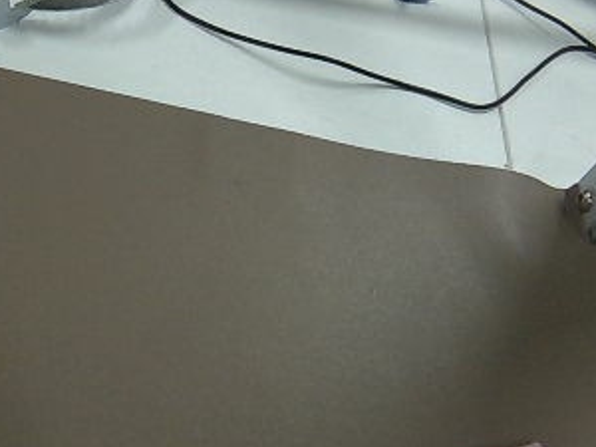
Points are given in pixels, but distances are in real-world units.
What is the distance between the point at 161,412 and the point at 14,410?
0.048m

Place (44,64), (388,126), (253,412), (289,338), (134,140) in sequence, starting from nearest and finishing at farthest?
(253,412) → (289,338) → (134,140) → (44,64) → (388,126)

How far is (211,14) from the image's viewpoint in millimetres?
582

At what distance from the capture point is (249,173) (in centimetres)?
37.2

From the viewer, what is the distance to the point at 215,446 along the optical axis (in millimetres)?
301

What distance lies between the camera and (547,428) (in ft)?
1.142

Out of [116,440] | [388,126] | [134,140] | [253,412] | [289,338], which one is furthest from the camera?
[388,126]

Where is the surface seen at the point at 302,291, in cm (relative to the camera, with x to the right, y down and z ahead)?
(0.2, 2.5, 34.8)

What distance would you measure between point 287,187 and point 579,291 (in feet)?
0.417

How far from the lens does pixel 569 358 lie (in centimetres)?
37.0

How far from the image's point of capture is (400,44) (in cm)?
62.3

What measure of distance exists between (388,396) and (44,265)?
5.12 inches

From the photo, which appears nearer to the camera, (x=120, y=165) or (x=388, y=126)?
(x=120, y=165)

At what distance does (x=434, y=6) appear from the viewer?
0.657 metres

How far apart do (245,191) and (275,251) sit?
1.13 inches

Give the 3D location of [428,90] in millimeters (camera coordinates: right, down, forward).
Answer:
(83, -86, 606)

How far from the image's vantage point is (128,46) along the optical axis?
54.3cm

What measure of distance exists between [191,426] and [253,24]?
345 mm

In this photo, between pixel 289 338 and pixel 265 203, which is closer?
pixel 289 338

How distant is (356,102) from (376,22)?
80 mm

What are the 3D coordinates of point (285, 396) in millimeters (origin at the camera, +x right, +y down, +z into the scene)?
(-5, 60, 320)

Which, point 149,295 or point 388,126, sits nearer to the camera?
point 149,295

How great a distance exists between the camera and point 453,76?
621 millimetres
